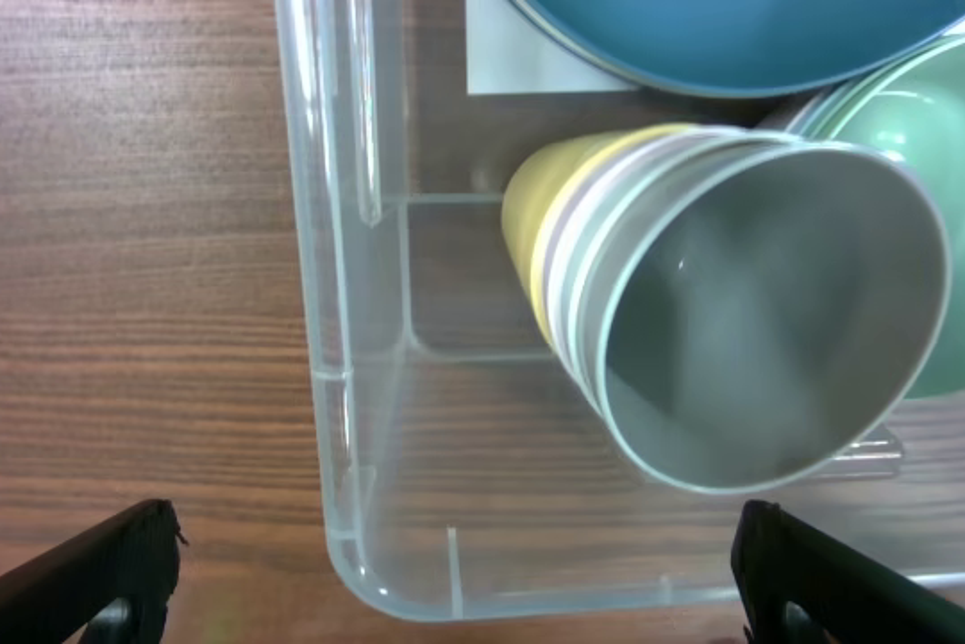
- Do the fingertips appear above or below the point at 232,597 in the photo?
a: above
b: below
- a
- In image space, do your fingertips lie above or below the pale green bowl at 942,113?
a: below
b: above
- a
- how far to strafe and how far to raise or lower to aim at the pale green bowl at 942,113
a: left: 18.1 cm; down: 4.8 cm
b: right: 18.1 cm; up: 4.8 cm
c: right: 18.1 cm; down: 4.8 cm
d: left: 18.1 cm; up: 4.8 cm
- b
